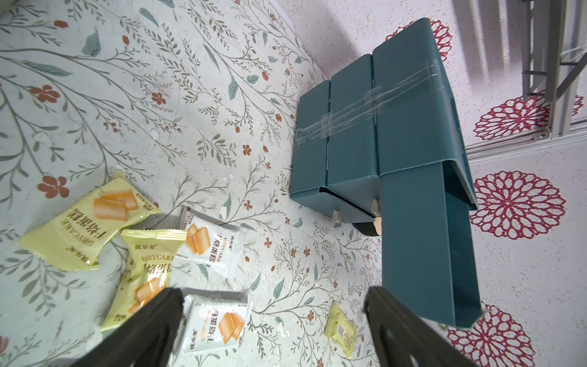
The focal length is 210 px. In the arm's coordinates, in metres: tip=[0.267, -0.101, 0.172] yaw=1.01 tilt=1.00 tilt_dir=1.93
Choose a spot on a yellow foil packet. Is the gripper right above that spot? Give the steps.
Yellow foil packet: pixel (341, 328)
Going straight down, the gripper lands at: (168, 267)
Error right in the picture ≈ 0.287 m
Error up in the picture ≈ -0.114 m
Picture right, in the arm's axes = (cos(yaw), sin(yaw)) = (cos(1.01), sin(1.01)) = (0.532, 0.847)
Picture up, in the arm's axes = (-sin(yaw), cos(yaw)) = (-0.847, 0.532)
Move = error right · picture right + error up · picture up = 0.287 · (0.532, 0.847) + (-0.114) · (-0.847, 0.532) = (0.249, 0.182) m
New position = tip + move = (0.267, -0.101) + (0.249, 0.182) = (0.516, 0.081) m
Distance to move = √(0.249² + 0.182²) = 0.308 m
Lined up (within 0.02 m)? 0.308 ≥ 0.02, so no
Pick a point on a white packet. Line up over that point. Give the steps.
White packet: pixel (217, 317)
Going straight down, the gripper lands at: (168, 267)
Error right in the picture ≈ 0.050 m
Error up in the picture ≈ -0.050 m
Picture right, in the arm's axes = (cos(yaw), sin(yaw)) = (cos(1.01), sin(1.01)) = (0.532, 0.847)
Picture up, in the arm's axes = (-sin(yaw), cos(yaw)) = (-0.847, 0.532)
Move = error right · picture right + error up · picture up = 0.050 · (0.532, 0.847) + (-0.050) · (-0.847, 0.532) = (0.069, 0.016) m
New position = tip + move = (0.267, -0.101) + (0.069, 0.016) = (0.336, -0.085) m
Distance to move = √(0.069² + 0.016²) = 0.071 m
Lined up already (within 0.02 m)? 0.071 ≥ 0.02, so no
